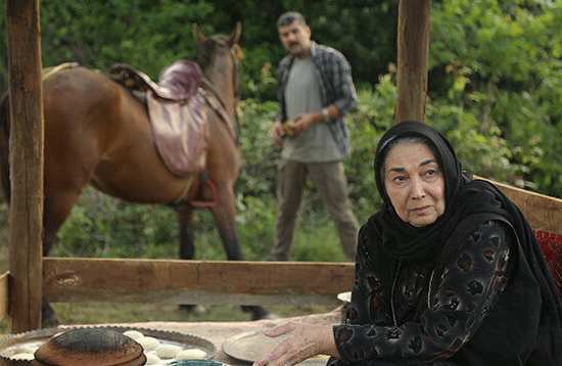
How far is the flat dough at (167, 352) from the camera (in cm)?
314.6
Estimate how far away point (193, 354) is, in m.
3.059
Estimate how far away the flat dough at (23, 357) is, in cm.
292.1
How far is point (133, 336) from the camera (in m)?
3.299
